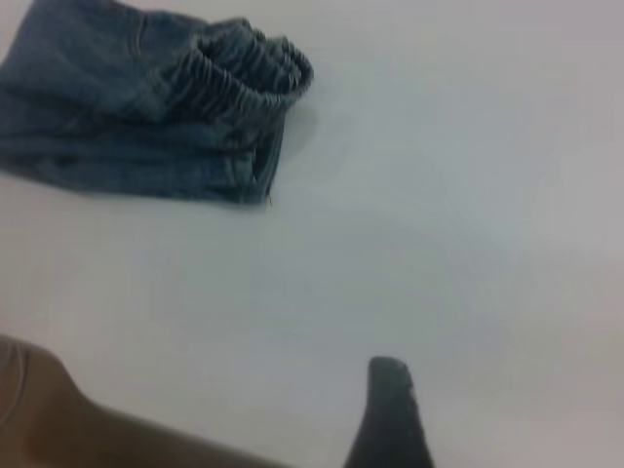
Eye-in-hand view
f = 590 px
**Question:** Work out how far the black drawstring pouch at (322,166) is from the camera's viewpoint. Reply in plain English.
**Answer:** I don't see a black drawstring pouch.

**Question:** Point to the pants, then give the depth in metres.
**Answer:** (117,117), 0.461 m

